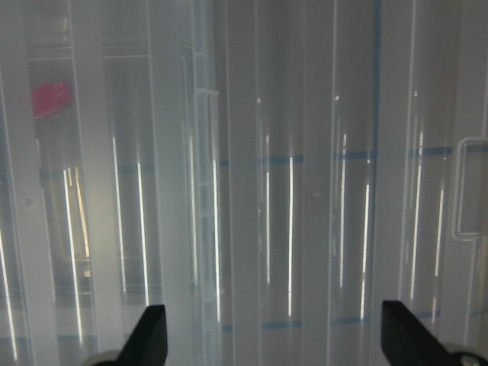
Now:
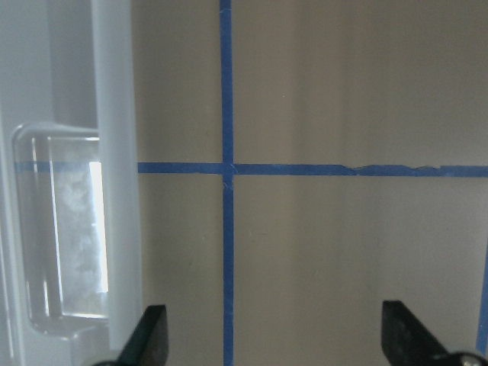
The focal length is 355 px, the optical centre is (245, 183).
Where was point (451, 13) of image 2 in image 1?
out of view
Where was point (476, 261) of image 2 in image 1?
out of view
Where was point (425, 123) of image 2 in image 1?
out of view
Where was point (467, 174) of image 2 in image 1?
out of view
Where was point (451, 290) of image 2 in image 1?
out of view
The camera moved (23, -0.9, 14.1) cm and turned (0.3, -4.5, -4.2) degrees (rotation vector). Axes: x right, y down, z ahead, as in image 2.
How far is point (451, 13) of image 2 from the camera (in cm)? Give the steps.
Same point in image 1: out of view, so can't triangulate
Depth by eye ≈ 29.3 cm
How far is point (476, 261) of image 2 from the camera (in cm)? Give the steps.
Same point in image 1: out of view, so can't triangulate
Depth by eye ≈ 32.1 cm
